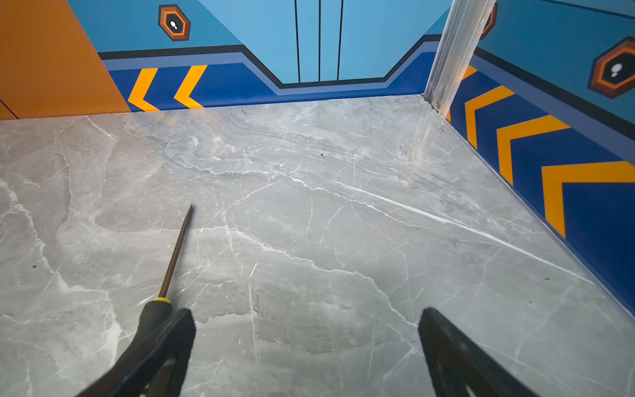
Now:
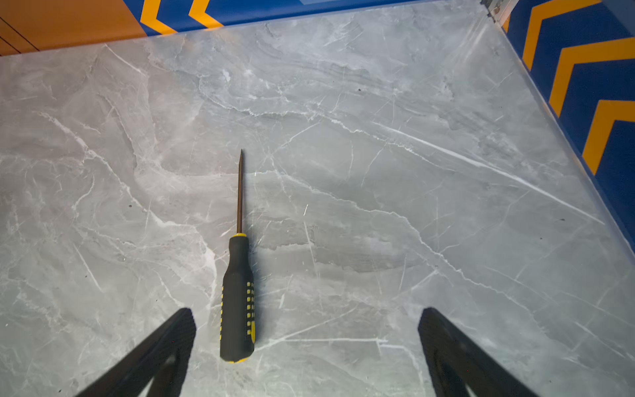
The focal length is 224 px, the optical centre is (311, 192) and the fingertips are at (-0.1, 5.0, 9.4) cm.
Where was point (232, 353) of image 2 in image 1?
out of view
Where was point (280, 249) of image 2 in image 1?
[212, 322]
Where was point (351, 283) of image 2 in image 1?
[302, 370]
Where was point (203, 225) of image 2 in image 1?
[120, 290]
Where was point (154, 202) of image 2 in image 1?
[67, 262]
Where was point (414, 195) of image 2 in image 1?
[380, 252]
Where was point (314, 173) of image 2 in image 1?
[268, 229]
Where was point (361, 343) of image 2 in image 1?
out of view
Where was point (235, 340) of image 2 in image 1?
out of view
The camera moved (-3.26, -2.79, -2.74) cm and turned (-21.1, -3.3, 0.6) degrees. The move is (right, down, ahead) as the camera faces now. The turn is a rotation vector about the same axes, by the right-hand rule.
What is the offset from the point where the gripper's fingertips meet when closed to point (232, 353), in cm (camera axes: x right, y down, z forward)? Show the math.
In image 1: out of view, so can't triangulate
Depth by eye ≈ 16.9 cm
Right of the camera ≈ -6.0 cm
Down from the camera ≈ 11.4 cm
From the fingertips = (right, down, depth) - fingertips = (-6.0, 11.4, 16.9) - (-0.1, 5.0, 9.4) = (-5.9, 6.4, 7.5) cm
Would the fingertips close on that exact spot? no
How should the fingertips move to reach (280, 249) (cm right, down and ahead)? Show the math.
In image 1: (212, 322)
Lens distortion: small
Without the rotation = (212, 322) rotated by (21.1, 3.3, -0.6) degrees = (239, 227)
Parallax in x = 239 - 280 = -41 px
Pixels from centre = 239 - 311 = -72 px
Depth = (focal length · move right - pixels from centre · move ahead) / parallax = (224 · (-3.26) - (-72) · (-2.74)) / (-41) = (-730.24 - 197.28) / (-41) = -927.52 / (-41) = 22.6 cm
Right of the camera ≈ -3.1 cm
Down from the camera ≈ 5.4 cm
From the fingertips = (right, down, depth) - fingertips = (-3.1, 5.4, 22.6) - (-0.1, 5.0, 9.4) = (-3.0, 0.4, 13.2) cm
Would the fingertips close on that exact spot? no
